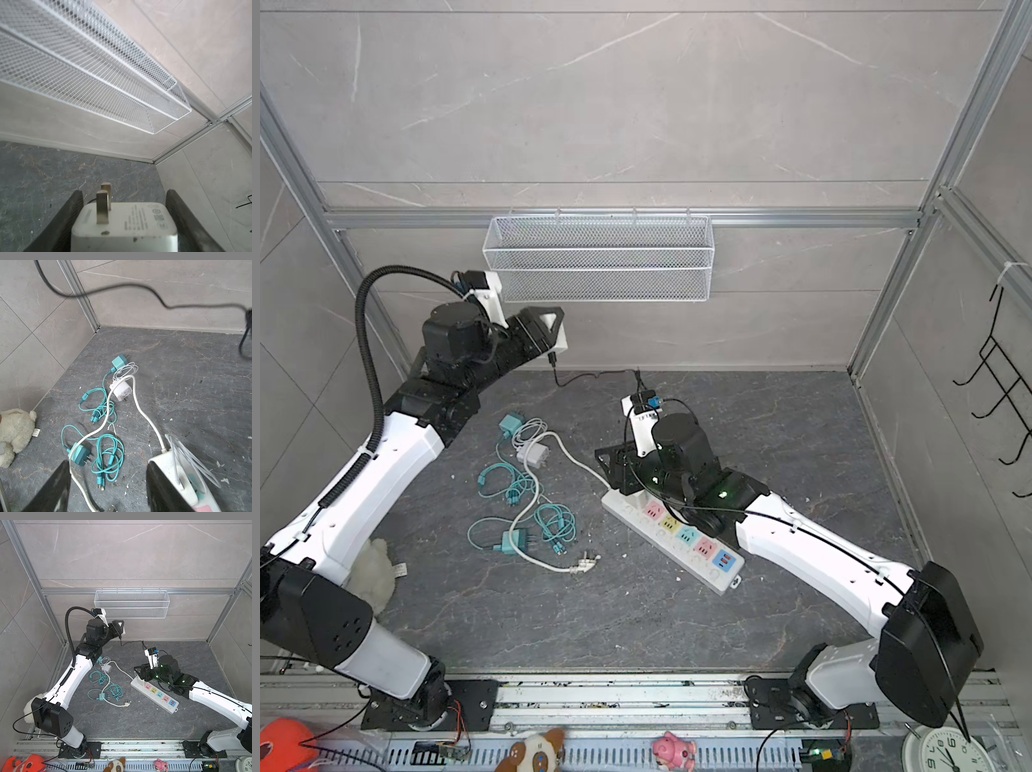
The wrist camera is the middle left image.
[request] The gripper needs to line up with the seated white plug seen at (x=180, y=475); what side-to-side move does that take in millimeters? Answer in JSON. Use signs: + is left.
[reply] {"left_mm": -114}
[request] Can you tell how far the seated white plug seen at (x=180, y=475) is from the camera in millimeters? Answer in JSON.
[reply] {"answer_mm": 229}
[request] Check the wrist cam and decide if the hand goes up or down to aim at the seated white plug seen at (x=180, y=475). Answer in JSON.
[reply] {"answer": "down"}
